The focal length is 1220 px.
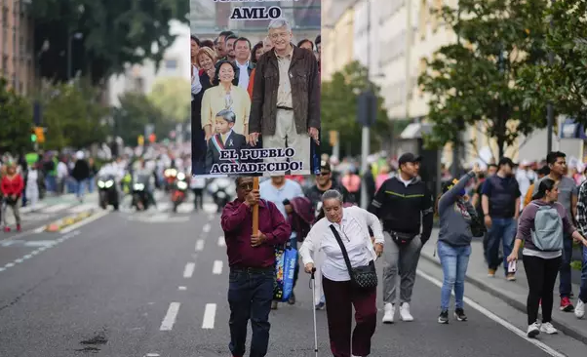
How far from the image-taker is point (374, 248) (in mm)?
10576

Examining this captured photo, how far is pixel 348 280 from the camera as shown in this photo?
10310 millimetres

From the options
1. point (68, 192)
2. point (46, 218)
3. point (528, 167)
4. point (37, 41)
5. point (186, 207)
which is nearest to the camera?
point (528, 167)

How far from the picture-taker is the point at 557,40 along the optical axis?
48.1 feet

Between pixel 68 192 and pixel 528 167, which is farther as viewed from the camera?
pixel 68 192

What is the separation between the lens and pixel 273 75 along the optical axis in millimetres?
10276

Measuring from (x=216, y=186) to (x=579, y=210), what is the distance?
2995cm

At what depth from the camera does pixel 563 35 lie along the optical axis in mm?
14783

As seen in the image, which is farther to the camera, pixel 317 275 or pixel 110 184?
pixel 110 184

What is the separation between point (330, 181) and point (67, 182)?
1710 inches

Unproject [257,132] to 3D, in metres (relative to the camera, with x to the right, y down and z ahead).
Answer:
(-0.30, -0.39, 10.27)

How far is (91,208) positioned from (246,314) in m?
34.4

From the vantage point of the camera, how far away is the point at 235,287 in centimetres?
1013

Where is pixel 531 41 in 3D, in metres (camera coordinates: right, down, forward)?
(4.75, -2.73, 24.38)

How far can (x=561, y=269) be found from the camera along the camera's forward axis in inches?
585

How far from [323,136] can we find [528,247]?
5422 centimetres

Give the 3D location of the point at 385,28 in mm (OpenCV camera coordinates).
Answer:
(5620, -9129, 74580)

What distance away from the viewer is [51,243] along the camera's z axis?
2631 centimetres

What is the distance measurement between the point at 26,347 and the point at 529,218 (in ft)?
17.3

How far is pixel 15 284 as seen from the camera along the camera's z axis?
1778cm

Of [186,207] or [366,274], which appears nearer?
[366,274]

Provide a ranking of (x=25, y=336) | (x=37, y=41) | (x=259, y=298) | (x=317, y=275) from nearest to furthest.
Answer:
(x=259, y=298), (x=25, y=336), (x=317, y=275), (x=37, y=41)

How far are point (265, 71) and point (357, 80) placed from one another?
61.2m
